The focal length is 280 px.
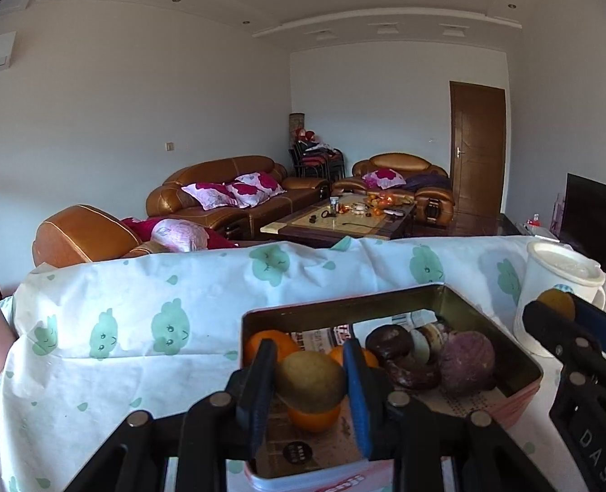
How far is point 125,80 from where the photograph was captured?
1.86m

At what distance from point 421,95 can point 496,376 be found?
4445 mm

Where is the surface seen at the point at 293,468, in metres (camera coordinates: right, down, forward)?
(-0.006, 0.134, 0.128)

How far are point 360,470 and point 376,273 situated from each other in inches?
8.20

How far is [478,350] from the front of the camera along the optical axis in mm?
152

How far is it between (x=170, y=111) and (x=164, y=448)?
3121 mm

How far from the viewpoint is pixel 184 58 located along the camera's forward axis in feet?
7.83

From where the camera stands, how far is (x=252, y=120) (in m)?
3.59

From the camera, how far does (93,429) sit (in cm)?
13.8

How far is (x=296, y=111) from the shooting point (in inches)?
173.23

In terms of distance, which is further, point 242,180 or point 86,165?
point 242,180

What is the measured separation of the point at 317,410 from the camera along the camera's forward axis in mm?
91

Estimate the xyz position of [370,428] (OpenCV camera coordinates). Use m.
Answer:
(0.019, 0.051, 0.064)

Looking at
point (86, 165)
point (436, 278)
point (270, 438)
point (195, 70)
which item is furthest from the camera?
point (195, 70)

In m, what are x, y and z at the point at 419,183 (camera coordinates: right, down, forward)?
(1.470, -0.829, 3.262)

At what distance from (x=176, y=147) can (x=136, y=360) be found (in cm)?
289.8

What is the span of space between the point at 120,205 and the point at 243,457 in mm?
2685

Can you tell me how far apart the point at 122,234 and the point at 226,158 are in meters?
2.47

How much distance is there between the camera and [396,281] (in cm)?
28.3

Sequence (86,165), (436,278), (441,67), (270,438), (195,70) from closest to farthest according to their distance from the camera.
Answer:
1. (270,438)
2. (436,278)
3. (86,165)
4. (195,70)
5. (441,67)

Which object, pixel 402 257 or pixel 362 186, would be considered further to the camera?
pixel 362 186

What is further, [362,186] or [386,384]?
[362,186]

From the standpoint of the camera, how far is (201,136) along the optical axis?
2.88 metres
